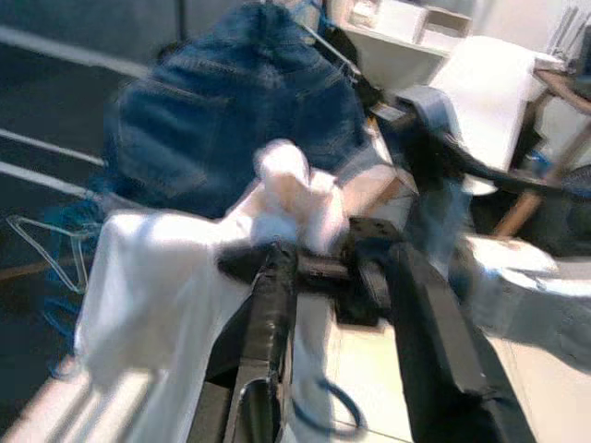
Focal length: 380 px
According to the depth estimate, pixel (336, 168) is 64 cm from the camera.
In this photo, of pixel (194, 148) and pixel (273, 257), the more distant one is pixel (194, 148).
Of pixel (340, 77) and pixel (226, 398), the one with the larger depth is pixel (340, 77).
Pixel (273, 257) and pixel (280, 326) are 3 cm apart.
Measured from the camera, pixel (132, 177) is 44 cm away.
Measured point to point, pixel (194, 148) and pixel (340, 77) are 25 cm apart.
